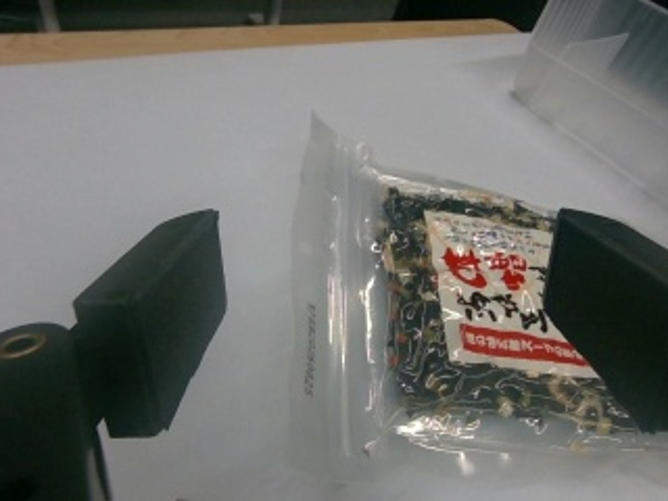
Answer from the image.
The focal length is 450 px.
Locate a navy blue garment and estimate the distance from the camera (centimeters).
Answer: not in this picture
